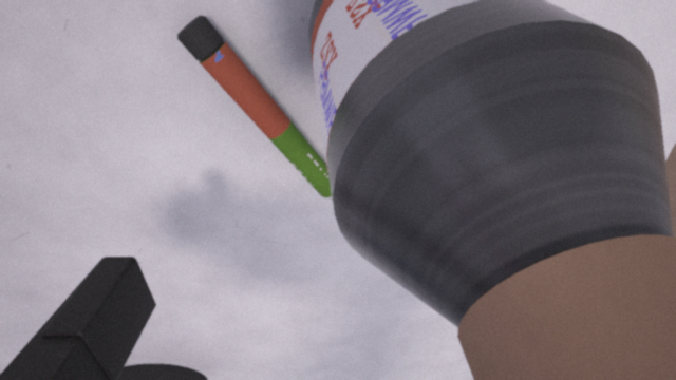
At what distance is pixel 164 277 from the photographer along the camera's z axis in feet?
0.680

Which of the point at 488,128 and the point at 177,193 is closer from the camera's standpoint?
the point at 488,128

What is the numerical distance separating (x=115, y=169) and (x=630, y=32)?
0.225 meters

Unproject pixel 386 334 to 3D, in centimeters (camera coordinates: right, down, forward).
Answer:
(4.1, 12.4, 29.3)

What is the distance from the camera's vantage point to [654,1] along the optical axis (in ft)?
0.428

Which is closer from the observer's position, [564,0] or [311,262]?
[564,0]

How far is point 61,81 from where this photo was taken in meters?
0.125

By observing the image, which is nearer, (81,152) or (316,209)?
(81,152)

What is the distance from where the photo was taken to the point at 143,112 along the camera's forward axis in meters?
0.136

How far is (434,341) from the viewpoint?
12.38 inches

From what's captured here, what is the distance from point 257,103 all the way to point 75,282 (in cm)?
16.9

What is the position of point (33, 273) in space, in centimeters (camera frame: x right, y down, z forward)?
(-17.2, 4.7, 19.2)

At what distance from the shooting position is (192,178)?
161 millimetres

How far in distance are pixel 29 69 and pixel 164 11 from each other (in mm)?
55

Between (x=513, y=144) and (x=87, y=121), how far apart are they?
0.156m

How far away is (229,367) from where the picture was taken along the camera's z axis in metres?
0.302

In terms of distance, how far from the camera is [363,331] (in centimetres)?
28.6
